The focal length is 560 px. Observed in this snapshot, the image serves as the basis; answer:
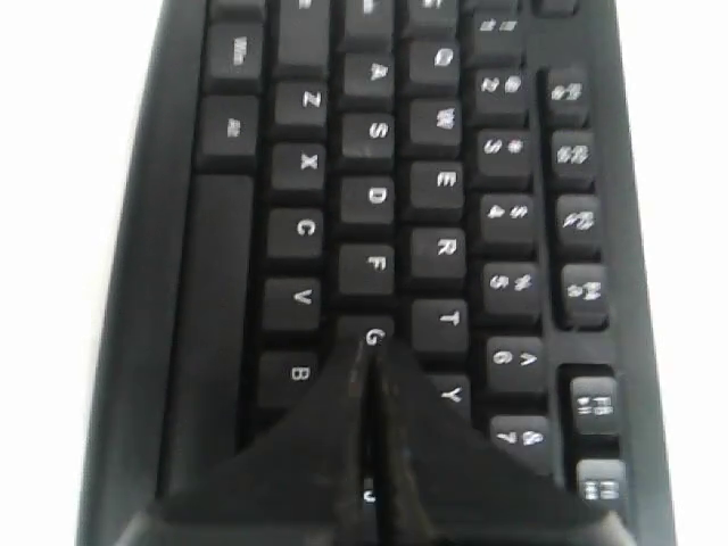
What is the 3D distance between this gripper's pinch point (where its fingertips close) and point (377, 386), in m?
0.024

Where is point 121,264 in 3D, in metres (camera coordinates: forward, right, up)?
(0.152, -0.065, -0.004)

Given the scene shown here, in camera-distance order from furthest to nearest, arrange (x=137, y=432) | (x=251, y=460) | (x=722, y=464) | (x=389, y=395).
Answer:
(x=722, y=464)
(x=137, y=432)
(x=389, y=395)
(x=251, y=460)

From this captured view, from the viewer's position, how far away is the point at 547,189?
0.506 ft

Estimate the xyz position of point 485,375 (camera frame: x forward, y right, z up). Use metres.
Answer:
(0.139, 0.030, -0.031)

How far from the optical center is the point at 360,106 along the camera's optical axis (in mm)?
159

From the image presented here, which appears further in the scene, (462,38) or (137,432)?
(462,38)

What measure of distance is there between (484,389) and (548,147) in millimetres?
68

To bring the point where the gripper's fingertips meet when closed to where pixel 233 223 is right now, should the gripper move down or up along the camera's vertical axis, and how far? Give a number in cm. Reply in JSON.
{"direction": "up", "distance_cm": 4.1}

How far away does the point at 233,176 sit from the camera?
0.152 meters

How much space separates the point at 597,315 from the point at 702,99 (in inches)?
3.70

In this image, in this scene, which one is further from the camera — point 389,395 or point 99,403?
point 99,403

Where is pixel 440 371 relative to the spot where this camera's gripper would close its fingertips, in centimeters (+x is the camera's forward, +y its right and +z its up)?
(2.0, 1.8, 0.3)

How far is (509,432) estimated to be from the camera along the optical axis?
0.443 ft

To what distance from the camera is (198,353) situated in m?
0.141

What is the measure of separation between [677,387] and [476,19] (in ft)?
0.397

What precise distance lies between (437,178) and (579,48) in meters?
0.060

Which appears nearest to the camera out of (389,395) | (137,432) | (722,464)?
(389,395)

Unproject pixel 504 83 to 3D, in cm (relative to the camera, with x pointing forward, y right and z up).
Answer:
(15.9, 4.0, 4.7)

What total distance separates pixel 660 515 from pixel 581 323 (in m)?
0.048

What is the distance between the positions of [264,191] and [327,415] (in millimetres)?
84

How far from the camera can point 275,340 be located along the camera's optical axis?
0.466 feet

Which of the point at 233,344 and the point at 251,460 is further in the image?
the point at 233,344

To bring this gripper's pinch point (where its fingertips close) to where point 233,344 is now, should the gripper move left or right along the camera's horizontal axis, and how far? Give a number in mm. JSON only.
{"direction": "left", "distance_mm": 34}

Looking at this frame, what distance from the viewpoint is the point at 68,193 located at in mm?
167

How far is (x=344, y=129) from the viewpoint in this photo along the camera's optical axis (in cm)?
15.6

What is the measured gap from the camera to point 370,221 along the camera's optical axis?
5.86 inches
